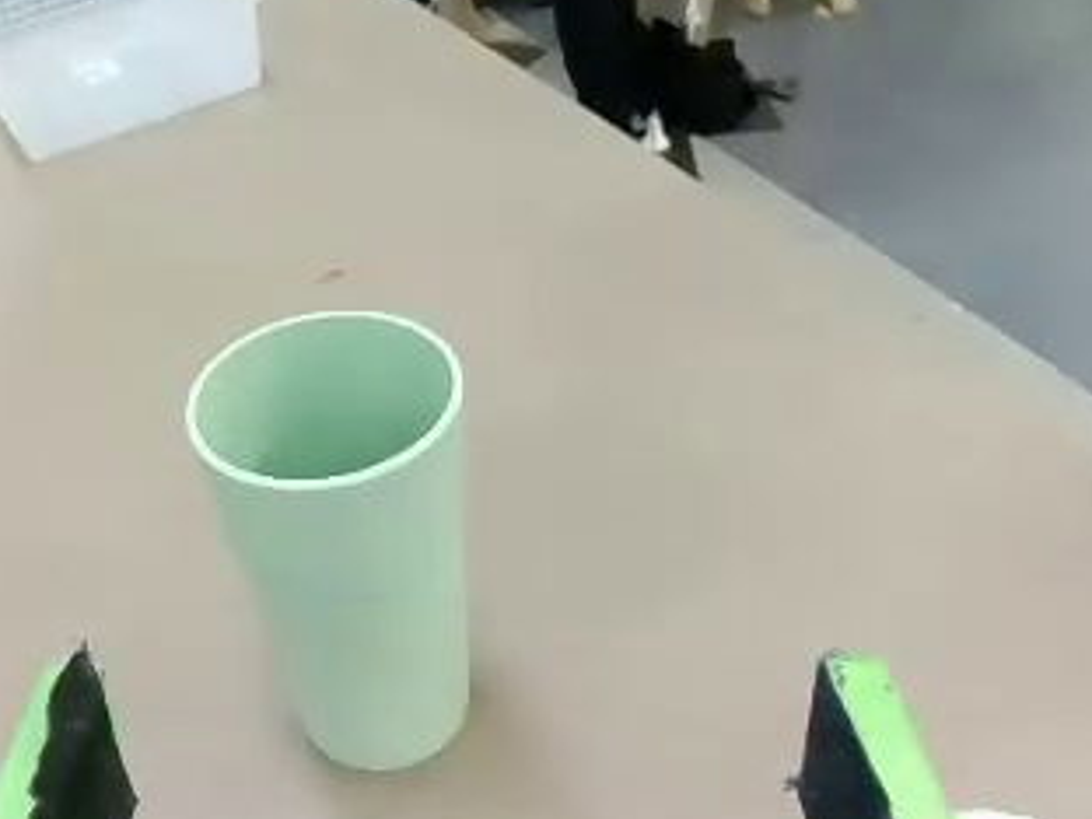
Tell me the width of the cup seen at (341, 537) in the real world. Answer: 2.9 inches
